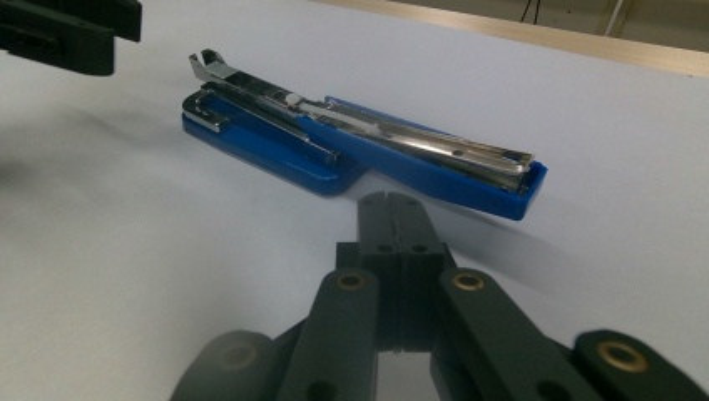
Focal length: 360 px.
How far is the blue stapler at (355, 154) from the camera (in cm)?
17.8
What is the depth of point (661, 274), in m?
0.140
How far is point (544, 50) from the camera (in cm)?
28.2
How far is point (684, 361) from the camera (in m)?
0.117
